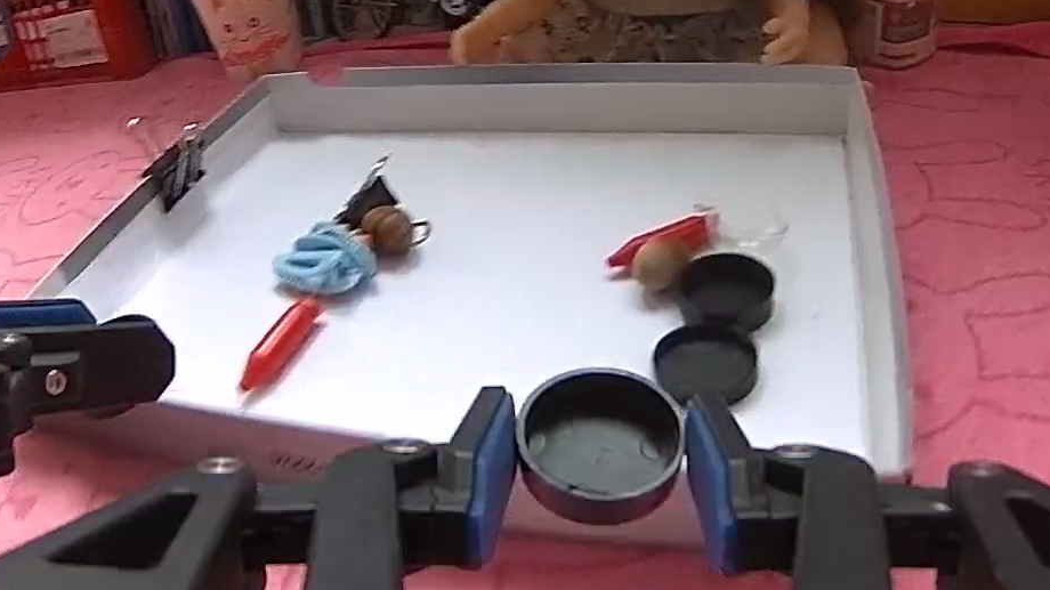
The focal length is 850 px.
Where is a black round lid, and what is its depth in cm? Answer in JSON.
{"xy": [701, 356], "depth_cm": 26.3}
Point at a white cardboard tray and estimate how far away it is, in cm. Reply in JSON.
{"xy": [530, 171], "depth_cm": 37.7}
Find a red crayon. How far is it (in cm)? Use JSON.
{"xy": [282, 341], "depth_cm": 28.0}
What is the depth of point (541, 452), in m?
0.151
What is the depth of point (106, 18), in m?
0.545
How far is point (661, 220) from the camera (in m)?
0.338
